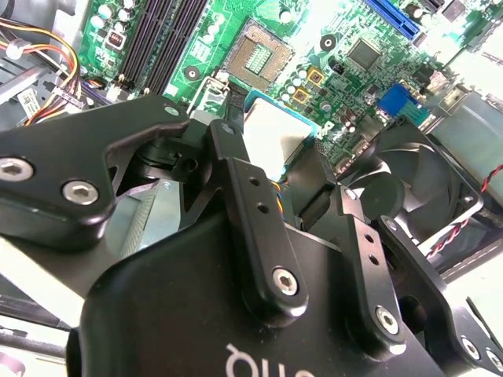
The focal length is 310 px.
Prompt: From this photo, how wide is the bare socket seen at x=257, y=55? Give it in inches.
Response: 1.6 inches.

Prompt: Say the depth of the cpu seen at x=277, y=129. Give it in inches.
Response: 5.9 inches.

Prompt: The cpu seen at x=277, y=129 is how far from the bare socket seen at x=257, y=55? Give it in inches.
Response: 4.4 inches.

